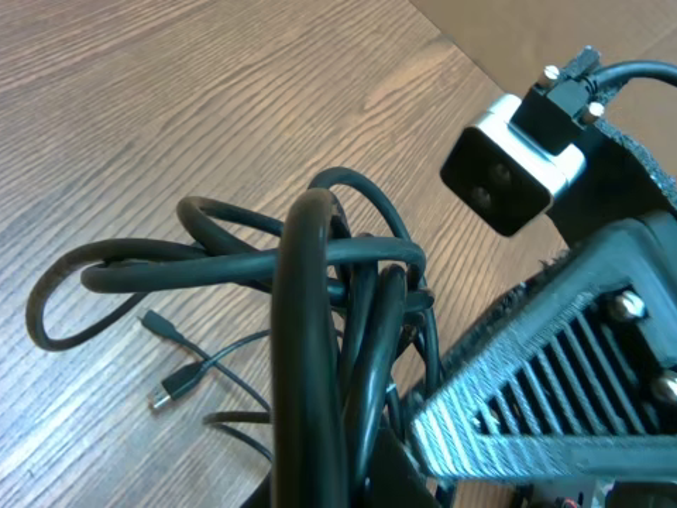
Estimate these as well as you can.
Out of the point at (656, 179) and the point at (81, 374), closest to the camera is the point at (656, 179).
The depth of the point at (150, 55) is 46 cm.
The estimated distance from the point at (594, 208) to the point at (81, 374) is 33 cm.
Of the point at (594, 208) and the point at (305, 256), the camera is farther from the point at (594, 208).
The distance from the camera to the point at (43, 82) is 40 cm.
